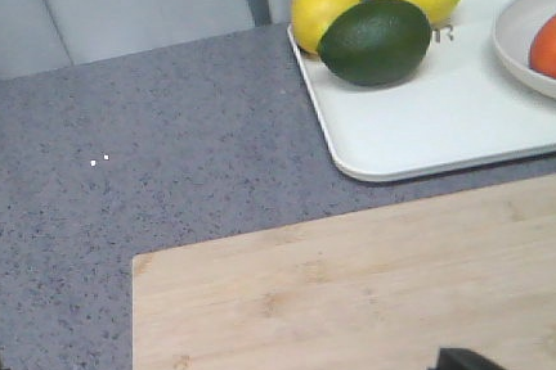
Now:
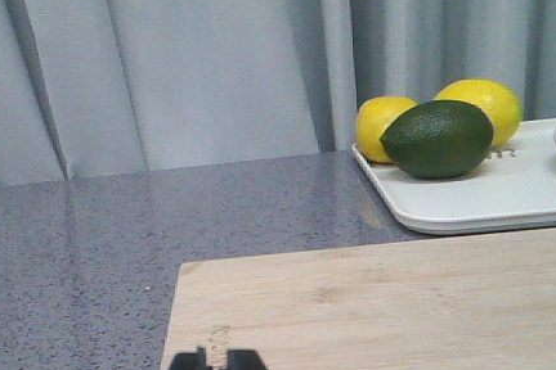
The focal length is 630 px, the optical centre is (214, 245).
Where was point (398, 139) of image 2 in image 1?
[334, 52]
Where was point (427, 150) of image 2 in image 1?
[364, 64]
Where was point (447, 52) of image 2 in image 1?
out of view
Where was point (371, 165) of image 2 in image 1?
[308, 60]
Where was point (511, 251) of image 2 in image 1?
[438, 227]
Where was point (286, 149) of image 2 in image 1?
[218, 28]
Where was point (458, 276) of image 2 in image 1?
[390, 270]
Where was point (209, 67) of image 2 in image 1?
out of view
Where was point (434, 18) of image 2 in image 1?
out of view
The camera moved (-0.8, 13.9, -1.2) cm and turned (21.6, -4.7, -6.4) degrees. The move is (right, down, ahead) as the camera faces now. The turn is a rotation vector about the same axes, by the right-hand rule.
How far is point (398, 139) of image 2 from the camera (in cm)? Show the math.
In image 1: (334, 52)
Lens distortion: small
Without the rotation = (334, 52) rotated by (-21.6, 4.7, 6.4) degrees = (391, 311)
Parallax in y = 311 - 139 = 172 px
Pixels from centre = 311 - 245 = 66 px
Depth = (focal length · move down - pixels from centre · move ahead) / parallax = (630 · 13.9 - 66 · (-1.2)) / 172 = (8757 - (-79.2)) / 172 = 8836.2 / 172 = 51.4 cm
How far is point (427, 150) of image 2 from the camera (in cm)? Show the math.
In image 1: (364, 64)
Lens distortion: small
Without the rotation = (364, 64) rotated by (-21.6, 4.7, 6.4) degrees = (421, 325)
Parallax in y = 325 - 150 = 175 px
Pixels from centre = 325 - 245 = 80 px
Depth = (focal length · move down - pixels from centre · move ahead) / parallax = (630 · 13.9 - 80 · (-1.2)) / 175 = (8757 - (-96)) / 175 = 8853 / 175 = 50.6 cm
